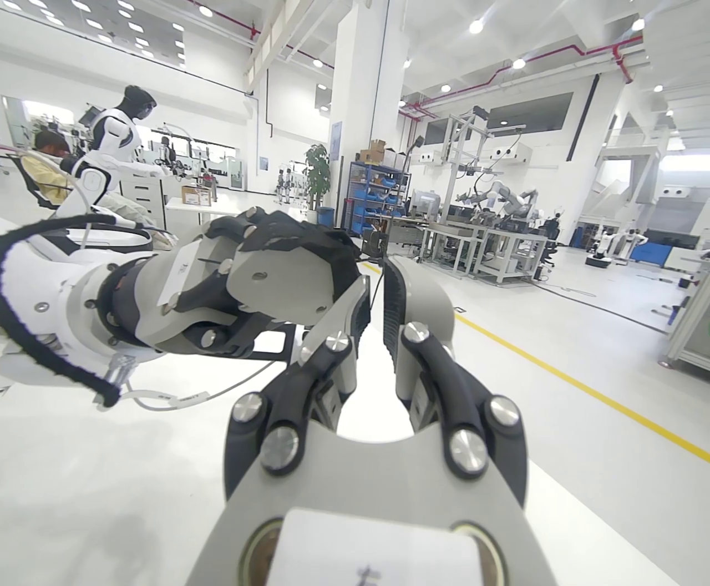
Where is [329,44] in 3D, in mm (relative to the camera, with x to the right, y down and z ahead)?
(-1024, -5043, 5434)

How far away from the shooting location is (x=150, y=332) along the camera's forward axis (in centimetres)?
10.0

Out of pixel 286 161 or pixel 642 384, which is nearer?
pixel 642 384

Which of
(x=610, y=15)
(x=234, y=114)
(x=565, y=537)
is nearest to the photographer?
(x=565, y=537)

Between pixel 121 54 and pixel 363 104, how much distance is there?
4.707m

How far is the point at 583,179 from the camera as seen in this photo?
17.107 feet

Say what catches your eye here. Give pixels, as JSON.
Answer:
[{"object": "thin strand", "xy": [375, 292]}]

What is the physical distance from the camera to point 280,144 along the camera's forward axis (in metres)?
6.333

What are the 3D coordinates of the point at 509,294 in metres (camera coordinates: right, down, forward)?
(1.818, 0.283, 3.361)

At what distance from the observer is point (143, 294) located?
0.113 meters

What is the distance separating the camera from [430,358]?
7.7 centimetres

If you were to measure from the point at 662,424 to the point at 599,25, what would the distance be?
18.768 ft

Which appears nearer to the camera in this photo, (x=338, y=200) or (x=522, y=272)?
(x=522, y=272)

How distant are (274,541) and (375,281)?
3.009m

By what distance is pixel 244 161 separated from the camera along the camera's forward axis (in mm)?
6190

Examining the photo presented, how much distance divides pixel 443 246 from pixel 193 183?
12.068ft

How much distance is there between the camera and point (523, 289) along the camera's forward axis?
3699 millimetres

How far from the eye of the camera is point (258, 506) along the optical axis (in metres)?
0.050
